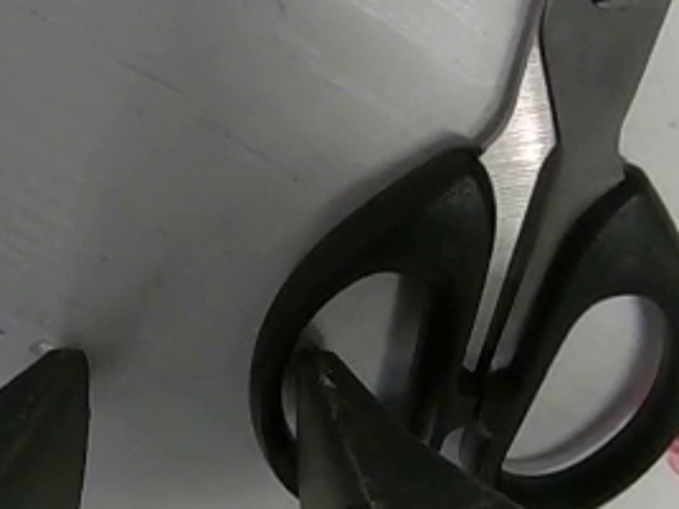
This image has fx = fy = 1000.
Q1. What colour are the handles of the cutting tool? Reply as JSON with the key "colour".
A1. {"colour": "black"}

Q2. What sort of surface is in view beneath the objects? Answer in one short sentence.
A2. It is a plain, pale grey or white surface with faint marks.

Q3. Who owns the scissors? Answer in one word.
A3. Unknown

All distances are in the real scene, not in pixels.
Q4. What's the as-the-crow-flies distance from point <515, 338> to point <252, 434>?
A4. The 3D distance between point <515, 338> and point <252, 434> comes to 44 mm.

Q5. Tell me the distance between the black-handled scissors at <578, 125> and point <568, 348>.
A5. The black-handled scissors at <578, 125> and point <568, 348> sit about 39 mm from each other.

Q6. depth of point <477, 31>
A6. The distance from the camera to point <477, 31> is 120 mm.

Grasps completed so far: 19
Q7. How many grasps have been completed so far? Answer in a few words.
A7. 19 grasps completed

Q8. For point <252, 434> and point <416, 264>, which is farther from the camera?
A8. Ranking point <252, 434> and point <416, 264> by depth, the farther comes out as point <252, 434>.

